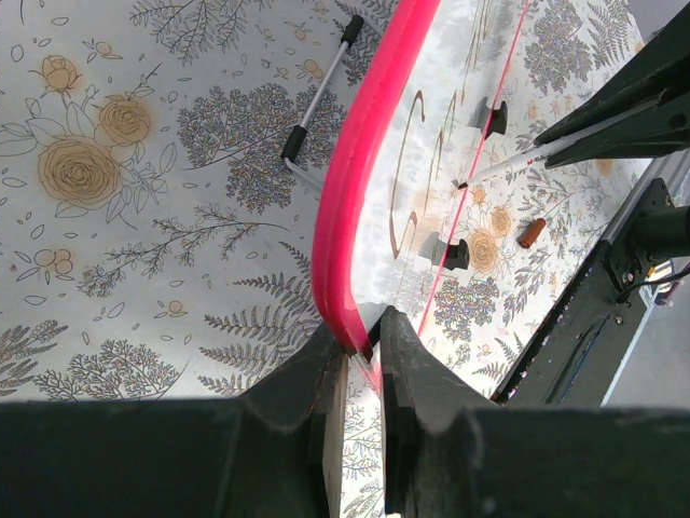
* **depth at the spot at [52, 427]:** 3.4 cm
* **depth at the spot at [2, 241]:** 25.0 cm
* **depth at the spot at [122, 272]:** 27.6 cm
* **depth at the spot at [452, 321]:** 40.4 cm
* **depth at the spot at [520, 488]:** 2.9 cm
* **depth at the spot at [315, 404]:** 7.4 cm
